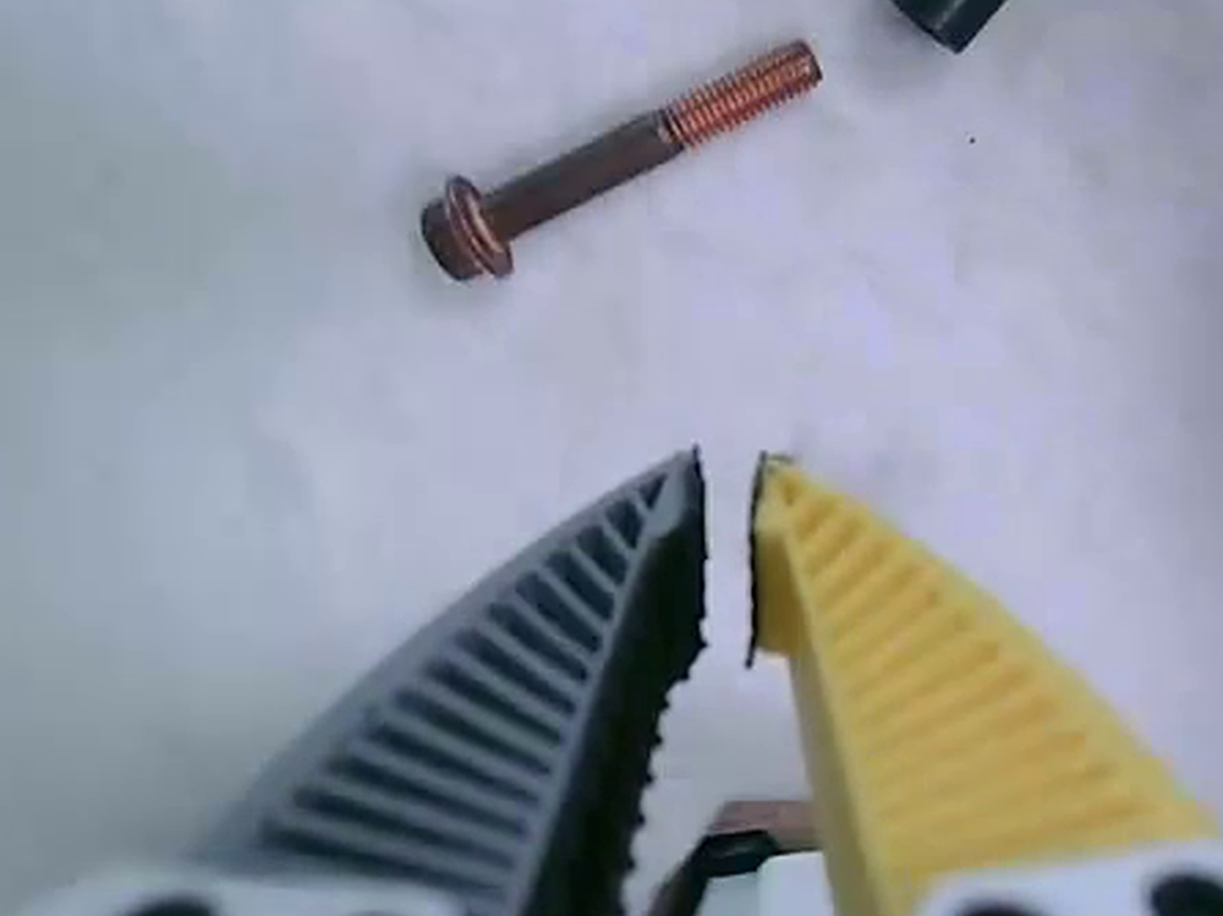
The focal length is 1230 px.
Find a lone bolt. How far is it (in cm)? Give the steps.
Pixel: (621, 160)
Opposite edges: (430, 251), (815, 58)
Size in pixels = √((815 - 430)² + (251 - 58)²) = 431 px
Actual size ≈ 8.5 cm
Depth = focal length × actual size / size in pixels = 1230 × 8.5 / 431 = 24.3 cm
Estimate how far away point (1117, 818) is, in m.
0.085
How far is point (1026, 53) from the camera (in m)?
0.232
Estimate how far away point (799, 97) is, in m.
0.237
